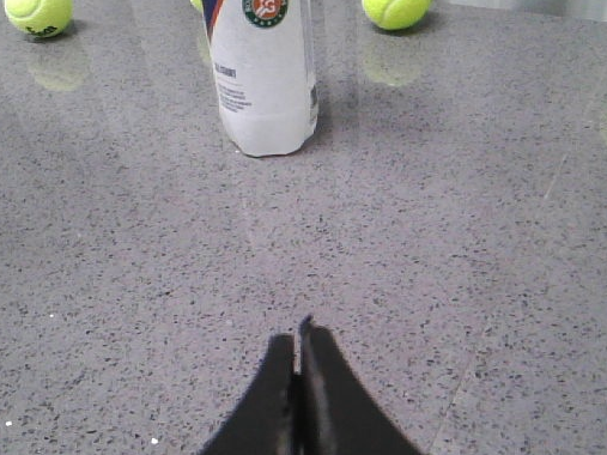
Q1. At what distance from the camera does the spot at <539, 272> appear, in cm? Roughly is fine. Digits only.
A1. 33

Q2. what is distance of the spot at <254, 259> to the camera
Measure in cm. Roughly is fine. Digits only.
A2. 35

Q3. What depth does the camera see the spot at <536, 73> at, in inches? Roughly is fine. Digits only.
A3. 20

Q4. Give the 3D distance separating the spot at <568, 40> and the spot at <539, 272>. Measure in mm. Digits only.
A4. 319

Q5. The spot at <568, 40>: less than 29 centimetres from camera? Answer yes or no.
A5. no

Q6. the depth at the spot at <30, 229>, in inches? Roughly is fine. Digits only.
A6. 15

